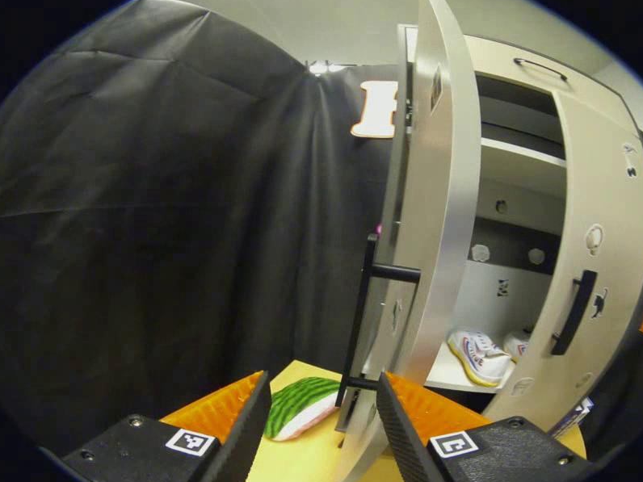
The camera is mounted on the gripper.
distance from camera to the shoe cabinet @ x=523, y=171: 36 centimetres.
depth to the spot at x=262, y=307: 78 centimetres.
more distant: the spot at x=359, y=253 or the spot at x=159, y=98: The spot at x=359, y=253.
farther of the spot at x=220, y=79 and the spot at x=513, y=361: The spot at x=220, y=79.
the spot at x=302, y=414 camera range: 46 centimetres.
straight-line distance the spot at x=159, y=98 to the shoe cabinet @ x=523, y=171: 76 centimetres.
